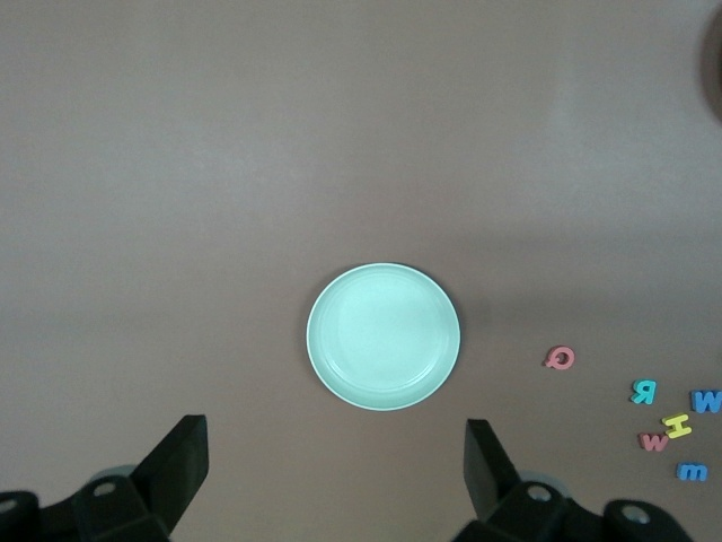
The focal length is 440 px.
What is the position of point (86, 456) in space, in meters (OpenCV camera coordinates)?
(-0.400, 0.260, 0.623)

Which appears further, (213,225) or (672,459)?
(672,459)

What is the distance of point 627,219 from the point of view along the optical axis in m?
0.568

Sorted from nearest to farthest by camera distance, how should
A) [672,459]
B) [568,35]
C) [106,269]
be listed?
[568,35] < [106,269] < [672,459]

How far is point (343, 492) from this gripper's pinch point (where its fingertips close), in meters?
0.533

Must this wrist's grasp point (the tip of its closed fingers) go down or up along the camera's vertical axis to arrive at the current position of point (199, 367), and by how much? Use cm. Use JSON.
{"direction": "down", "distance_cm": 6.4}

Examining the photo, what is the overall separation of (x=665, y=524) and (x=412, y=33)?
56.1 centimetres

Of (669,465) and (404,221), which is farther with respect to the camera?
(669,465)

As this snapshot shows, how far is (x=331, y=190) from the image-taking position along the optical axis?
22.14 inches

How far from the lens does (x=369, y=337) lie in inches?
23.23

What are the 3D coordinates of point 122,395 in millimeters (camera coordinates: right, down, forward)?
(-340, 168, 609)

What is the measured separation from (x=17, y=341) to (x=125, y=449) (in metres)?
0.210

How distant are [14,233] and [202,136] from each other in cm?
28.4

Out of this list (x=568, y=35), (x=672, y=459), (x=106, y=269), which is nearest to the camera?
(x=568, y=35)

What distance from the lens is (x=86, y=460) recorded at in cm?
62.4

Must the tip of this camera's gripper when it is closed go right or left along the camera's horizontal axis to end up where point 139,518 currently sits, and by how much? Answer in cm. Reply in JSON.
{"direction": "left", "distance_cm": 3.6}

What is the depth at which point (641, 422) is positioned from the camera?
615mm

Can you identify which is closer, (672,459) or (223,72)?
(223,72)

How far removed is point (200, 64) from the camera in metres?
0.538

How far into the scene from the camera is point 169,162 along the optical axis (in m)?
0.556

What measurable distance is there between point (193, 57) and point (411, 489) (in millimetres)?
651

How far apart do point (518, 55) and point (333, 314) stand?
40.0 cm

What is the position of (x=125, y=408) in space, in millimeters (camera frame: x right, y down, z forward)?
(-336, 186, 611)

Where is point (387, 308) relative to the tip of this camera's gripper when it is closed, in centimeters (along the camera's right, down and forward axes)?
(4.1, -1.8, 42.0)

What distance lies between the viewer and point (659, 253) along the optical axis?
0.575 meters

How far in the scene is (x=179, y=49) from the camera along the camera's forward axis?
53.4 cm

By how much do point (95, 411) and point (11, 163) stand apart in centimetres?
34.8
